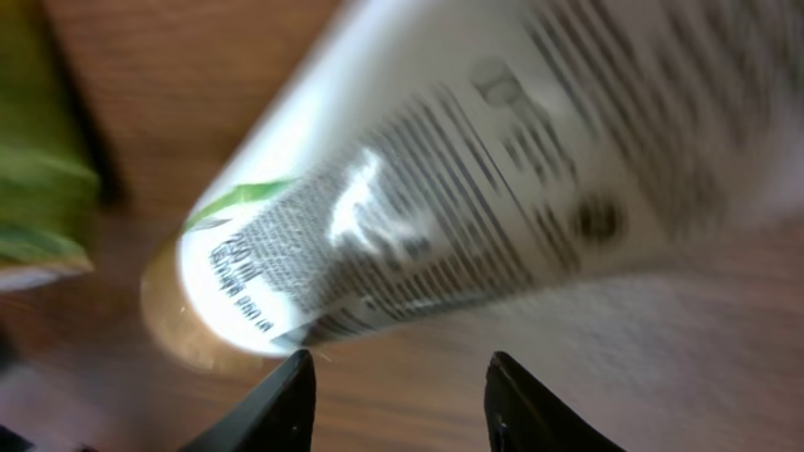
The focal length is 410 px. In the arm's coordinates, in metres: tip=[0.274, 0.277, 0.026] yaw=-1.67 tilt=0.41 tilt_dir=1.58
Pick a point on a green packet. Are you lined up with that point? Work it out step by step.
Green packet: pixel (48, 177)
Going straight down, the gripper lands at: (445, 289)
Error right in the picture ≈ -0.140 m
Error up in the picture ≈ 0.023 m
Picture right, in the arm's axes = (cos(yaw), sin(yaw)) = (cos(-1.67), sin(-1.67)) = (-0.099, -0.995)
Picture up, in the arm's axes = (-sin(yaw), cos(yaw)) = (0.995, -0.099)
Move = error right * picture right + error up * picture up = -0.140 * (-0.099, -0.995) + 0.023 * (0.995, -0.099) = (0.037, 0.137) m
New position = tip + move = (0.274, 0.277) + (0.037, 0.137) = (0.311, 0.414) m
Length of the move = sqrt(0.037^2 + 0.137^2) = 0.142 m
Lined up (within 0.02 m)? 0.142 >= 0.02, so no
